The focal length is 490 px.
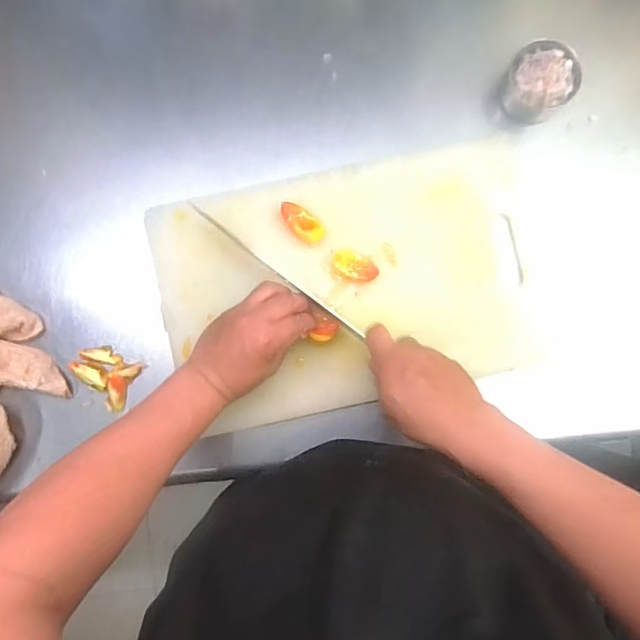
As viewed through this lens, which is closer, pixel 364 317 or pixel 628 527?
pixel 628 527

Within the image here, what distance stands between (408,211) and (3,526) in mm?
449

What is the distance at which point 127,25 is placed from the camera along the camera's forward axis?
541 mm

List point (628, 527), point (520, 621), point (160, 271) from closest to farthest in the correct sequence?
point (520, 621) → point (628, 527) → point (160, 271)

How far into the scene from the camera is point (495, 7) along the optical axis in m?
0.565

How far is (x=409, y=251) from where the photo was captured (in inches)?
21.18

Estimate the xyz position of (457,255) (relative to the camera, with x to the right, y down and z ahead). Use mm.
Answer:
(147, -68, 536)

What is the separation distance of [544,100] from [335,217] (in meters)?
0.246

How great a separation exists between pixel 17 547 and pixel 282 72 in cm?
50.3

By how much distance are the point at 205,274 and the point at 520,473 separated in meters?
0.353

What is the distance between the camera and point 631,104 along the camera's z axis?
54.8 cm

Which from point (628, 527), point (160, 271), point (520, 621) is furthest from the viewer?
point (160, 271)

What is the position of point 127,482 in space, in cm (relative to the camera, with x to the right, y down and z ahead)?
(-13.9, 11.8, 34.2)

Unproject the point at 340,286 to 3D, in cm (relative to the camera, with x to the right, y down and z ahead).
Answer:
(2.2, -3.5, 52.4)

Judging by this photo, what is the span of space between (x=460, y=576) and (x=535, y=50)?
1.703 feet

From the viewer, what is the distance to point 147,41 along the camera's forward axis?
544 millimetres

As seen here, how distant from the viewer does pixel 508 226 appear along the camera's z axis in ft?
1.744

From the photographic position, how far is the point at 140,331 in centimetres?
52.3

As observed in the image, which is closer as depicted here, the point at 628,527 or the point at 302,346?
the point at 628,527

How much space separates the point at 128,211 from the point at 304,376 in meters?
0.265

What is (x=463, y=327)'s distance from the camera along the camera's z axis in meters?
0.536

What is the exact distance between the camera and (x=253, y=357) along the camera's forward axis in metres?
0.438
